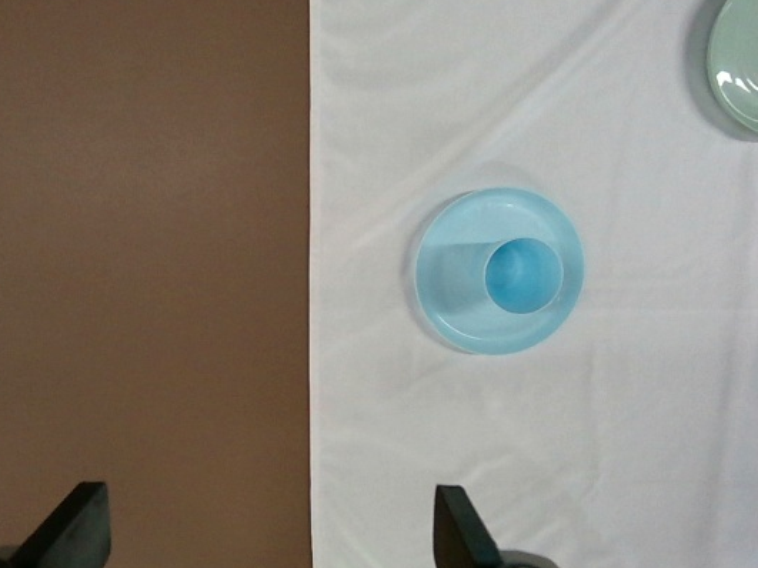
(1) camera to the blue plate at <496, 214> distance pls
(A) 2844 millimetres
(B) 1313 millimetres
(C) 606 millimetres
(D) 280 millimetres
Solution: C
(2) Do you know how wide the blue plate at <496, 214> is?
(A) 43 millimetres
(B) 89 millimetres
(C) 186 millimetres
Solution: C
